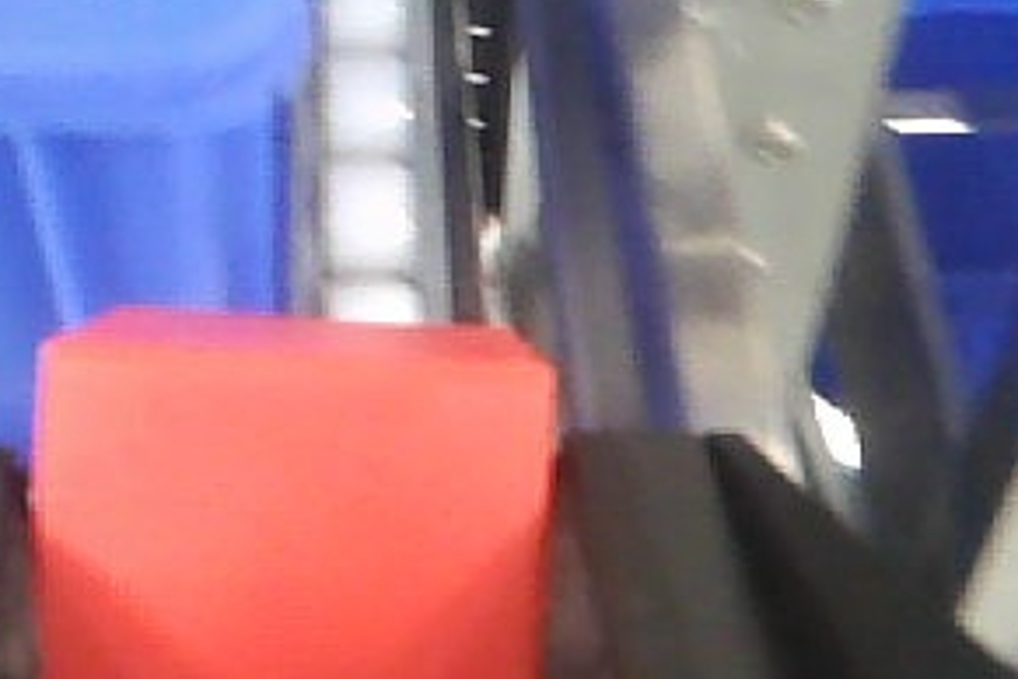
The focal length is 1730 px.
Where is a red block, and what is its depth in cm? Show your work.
Location: (288, 512)
Endpoints: (39, 594), (542, 612)
Size in the image = √((542 - 39)² + (612 - 594)²) = 503 px
Real size ≈ 3.2 cm
Distance from the camera = focal length · real size / size in the image = 1730 · 3.2 / 503 = 11.0 cm
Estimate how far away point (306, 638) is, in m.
0.109
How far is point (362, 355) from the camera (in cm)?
10.9
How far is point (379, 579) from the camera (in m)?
0.109
